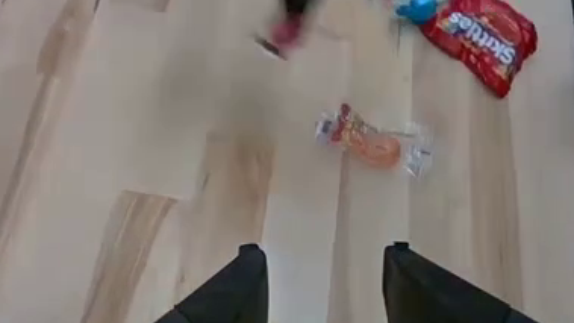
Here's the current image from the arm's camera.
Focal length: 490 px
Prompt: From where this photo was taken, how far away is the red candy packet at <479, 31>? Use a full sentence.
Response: The red candy packet at <479, 31> appears at a camera distance of 36.1 cm.

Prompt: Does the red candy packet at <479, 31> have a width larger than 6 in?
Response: nope

